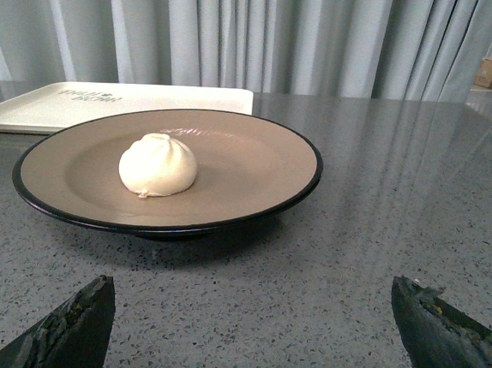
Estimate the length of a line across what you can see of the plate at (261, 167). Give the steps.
True size ≈ 20.2 cm
Opposite edges: (13, 173), (321, 173)
Size in the image = 321 - 13 = 308 px
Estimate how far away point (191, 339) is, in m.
0.170
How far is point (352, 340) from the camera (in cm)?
17.0
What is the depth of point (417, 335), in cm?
8.7
